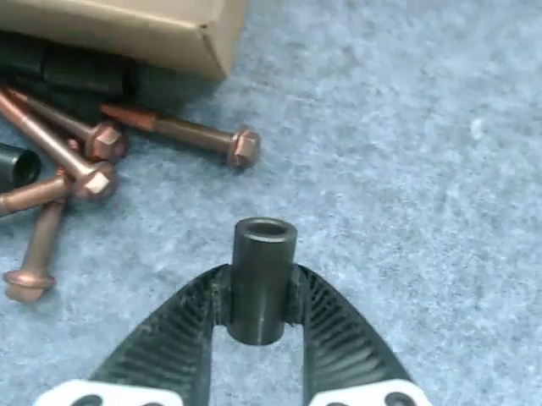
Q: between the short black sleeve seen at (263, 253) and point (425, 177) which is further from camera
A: point (425, 177)
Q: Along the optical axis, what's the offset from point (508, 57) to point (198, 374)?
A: -3.5 inches
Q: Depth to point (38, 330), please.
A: 7.1 inches
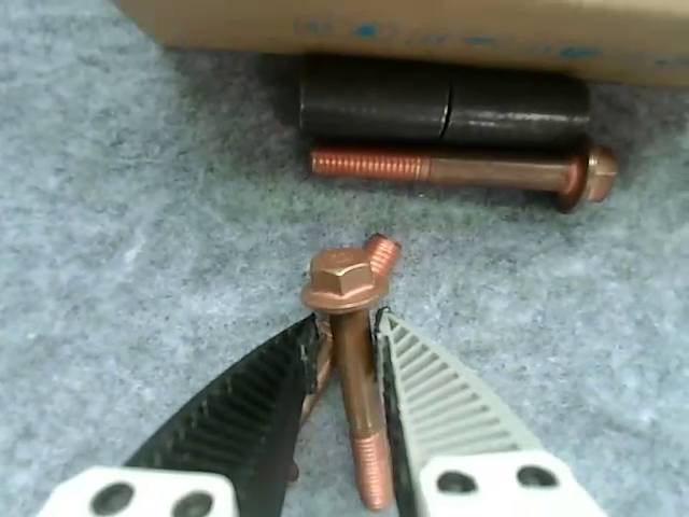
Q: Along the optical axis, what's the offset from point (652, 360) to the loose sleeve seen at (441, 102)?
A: -1.2 inches
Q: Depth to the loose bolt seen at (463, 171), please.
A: 4.8 inches
